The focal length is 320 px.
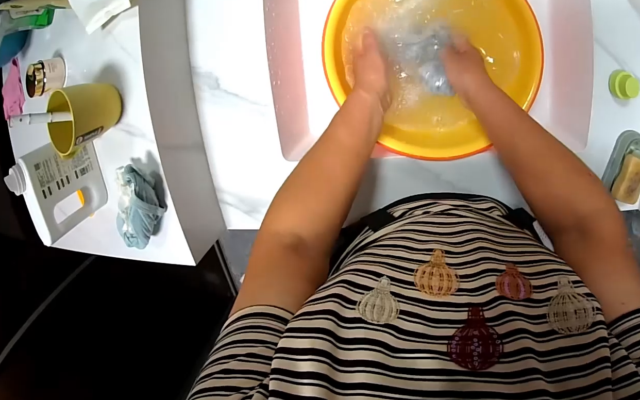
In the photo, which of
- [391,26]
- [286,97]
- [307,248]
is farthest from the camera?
[286,97]

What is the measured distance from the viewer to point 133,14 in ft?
1.10

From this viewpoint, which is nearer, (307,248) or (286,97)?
(307,248)

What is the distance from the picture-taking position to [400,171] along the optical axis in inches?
18.43

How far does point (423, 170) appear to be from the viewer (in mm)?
458

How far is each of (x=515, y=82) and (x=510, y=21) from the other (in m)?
0.10

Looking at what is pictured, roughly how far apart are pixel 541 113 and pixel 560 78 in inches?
3.55

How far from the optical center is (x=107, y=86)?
38.0 centimetres

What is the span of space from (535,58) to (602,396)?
0.45m

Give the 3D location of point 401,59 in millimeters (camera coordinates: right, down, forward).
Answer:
(117, -215, 436)

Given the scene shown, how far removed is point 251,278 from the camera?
298 mm

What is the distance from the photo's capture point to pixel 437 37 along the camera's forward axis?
16.09 inches

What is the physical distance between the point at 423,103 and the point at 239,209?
37.1 cm

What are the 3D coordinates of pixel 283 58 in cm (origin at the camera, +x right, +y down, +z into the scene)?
(-6.7, -22.9, 48.4)

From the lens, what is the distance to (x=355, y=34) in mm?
439

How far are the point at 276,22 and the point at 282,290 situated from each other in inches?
15.72

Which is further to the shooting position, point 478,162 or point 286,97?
point 286,97

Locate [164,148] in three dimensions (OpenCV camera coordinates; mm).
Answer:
(-233, -73, 426)

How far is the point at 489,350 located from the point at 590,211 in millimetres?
187

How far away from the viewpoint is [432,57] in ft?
1.37

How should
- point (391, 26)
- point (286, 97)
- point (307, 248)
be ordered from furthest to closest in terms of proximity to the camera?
point (286, 97), point (391, 26), point (307, 248)

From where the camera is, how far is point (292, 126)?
51.8 centimetres
